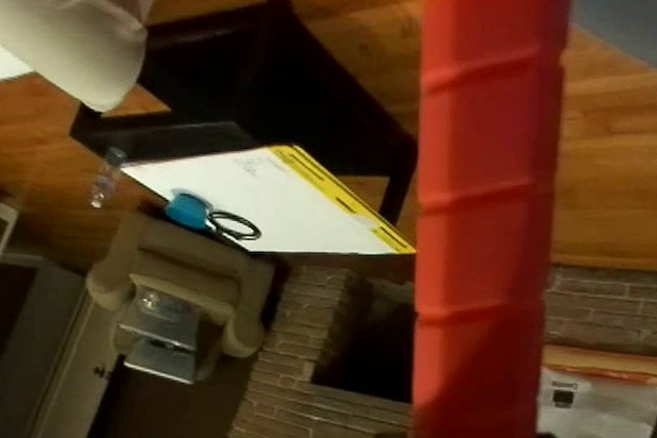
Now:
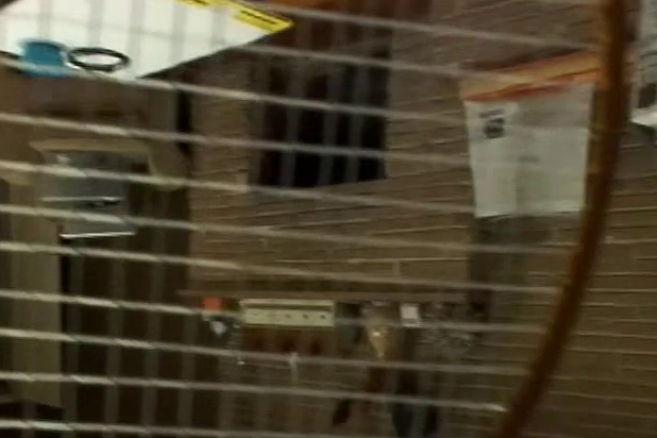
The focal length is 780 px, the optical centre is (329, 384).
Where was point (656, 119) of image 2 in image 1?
out of view
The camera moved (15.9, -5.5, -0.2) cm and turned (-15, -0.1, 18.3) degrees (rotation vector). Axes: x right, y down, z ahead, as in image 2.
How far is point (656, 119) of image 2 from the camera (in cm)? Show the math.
In image 1: out of view, so can't triangulate
Depth ≈ 78.6 cm
